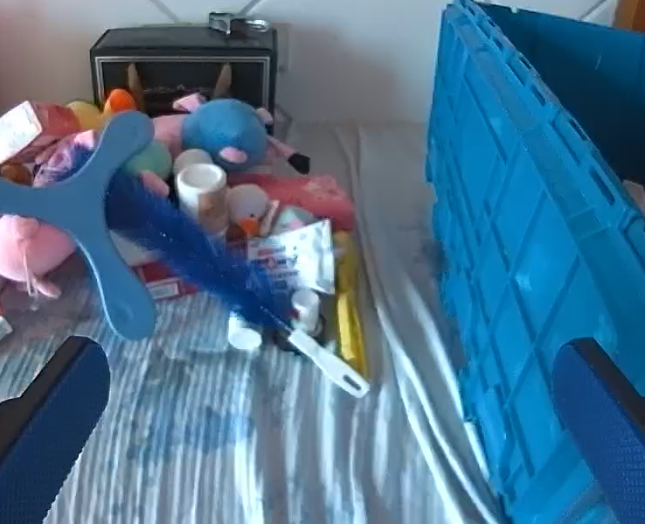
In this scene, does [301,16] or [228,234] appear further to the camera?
[301,16]

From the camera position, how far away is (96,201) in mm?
509

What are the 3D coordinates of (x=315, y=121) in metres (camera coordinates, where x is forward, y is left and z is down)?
(0.924, 0.012, -0.246)

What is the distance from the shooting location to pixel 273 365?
0.517 meters

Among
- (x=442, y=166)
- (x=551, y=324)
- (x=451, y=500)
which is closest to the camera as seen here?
(x=551, y=324)

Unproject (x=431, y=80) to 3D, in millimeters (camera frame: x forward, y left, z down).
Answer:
(903, -193, -318)

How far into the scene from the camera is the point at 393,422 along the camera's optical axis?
47.1 cm

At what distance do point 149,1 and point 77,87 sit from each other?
0.656ft

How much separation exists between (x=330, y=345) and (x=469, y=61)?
303mm

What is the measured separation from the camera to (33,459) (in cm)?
8.1

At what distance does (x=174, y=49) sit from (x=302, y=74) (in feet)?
0.817

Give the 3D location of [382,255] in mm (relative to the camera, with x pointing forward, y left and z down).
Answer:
(637, -70, -8)

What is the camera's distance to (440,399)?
0.484 metres

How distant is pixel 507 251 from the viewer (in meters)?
0.336

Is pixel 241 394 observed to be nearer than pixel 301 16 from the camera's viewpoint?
Yes

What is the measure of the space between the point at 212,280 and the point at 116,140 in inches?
7.38

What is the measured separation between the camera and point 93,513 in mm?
376

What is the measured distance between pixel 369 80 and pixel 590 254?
0.731 meters

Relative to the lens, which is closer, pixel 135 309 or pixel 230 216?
pixel 135 309

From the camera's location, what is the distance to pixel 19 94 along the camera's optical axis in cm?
80.6

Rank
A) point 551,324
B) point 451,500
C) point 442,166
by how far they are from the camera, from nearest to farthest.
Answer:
point 551,324 → point 451,500 → point 442,166

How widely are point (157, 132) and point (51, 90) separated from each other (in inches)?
13.46

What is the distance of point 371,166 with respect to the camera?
2.663 ft
